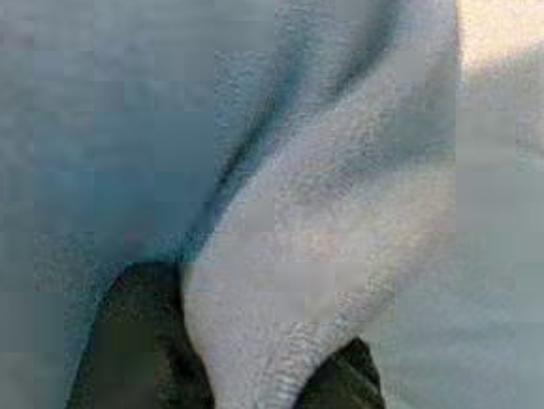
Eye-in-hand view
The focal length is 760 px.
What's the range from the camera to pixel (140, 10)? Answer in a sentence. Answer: From the viewpoint of this photo, pixel (140, 10) is 3.4 inches away.
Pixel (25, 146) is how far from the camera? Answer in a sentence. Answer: From where the picture was taken, pixel (25, 146) is about 3.0 inches away.
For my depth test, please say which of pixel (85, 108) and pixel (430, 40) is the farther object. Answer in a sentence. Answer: Measured from the camera, the farther of pixel (85, 108) and pixel (430, 40) is pixel (430, 40).
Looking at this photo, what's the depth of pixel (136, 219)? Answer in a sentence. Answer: From the look of it, pixel (136, 219) is 3.5 inches from the camera.
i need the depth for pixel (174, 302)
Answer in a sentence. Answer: In this image, the depth of pixel (174, 302) is roughly 3.3 inches.
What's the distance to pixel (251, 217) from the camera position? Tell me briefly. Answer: Pixel (251, 217) sits 3.5 inches from the camera.
